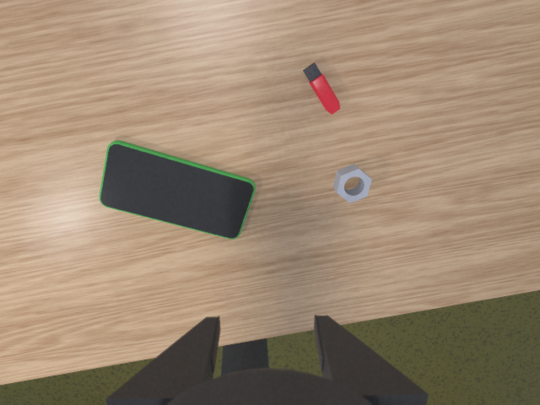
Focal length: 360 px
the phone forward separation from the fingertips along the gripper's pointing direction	0.213 m
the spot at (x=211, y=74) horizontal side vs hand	Left
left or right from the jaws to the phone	Left
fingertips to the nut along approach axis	0.223 m
